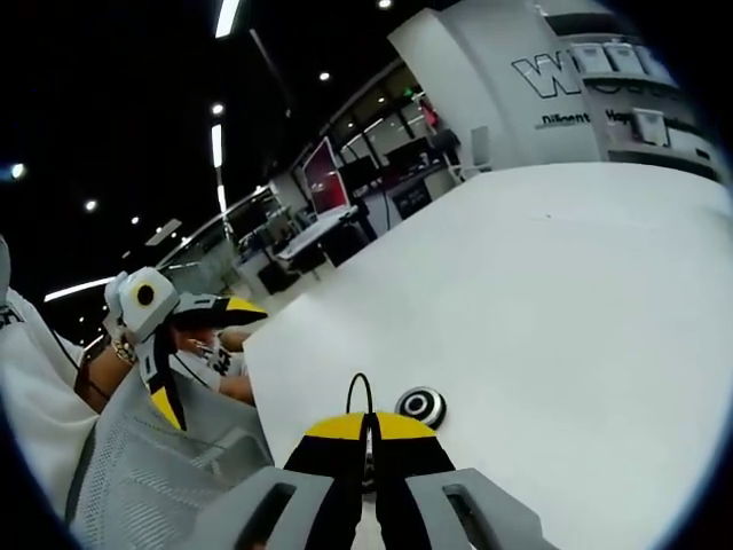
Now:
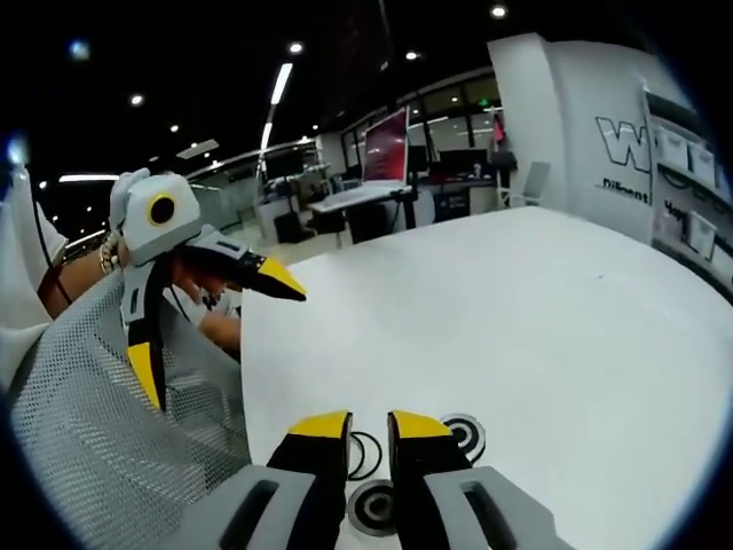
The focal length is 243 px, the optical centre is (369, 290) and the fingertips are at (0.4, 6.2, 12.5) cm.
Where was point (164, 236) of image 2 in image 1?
[154, 313]
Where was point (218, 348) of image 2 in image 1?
[235, 398]
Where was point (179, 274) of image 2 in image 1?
[179, 339]
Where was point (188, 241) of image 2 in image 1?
[173, 310]
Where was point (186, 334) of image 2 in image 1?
[205, 397]
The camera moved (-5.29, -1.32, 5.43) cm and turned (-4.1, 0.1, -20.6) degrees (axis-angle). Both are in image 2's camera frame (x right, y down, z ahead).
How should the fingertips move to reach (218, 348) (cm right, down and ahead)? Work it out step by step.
Match in image 1: (235, 398)
Lens distortion: too large to triangulate
Depth ≈ 25.9 cm
Right of the camera ≈ -19.2 cm
Down from the camera ≈ 7.4 cm
Offset = (right, down, depth) − fingertips = (-19.2, 7.4, 25.9) − (0.4, 6.2, 12.5) = (-19.6, 1.2, 13.4) cm
Between the fingers? no
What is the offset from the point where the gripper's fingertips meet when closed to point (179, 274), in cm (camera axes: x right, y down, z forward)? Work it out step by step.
Match in image 1: (179, 339)
Lens distortion: too large to triangulate
Depth ≈ 19.8 cm
Right of the camera ≈ -20.1 cm
Down from the camera ≈ -1.7 cm
Offset = (right, down, depth) − fingertips = (-20.1, -1.7, 19.8) − (0.4, 6.2, 12.5) = (-20.5, -7.9, 7.3) cm
Between the fingers? no
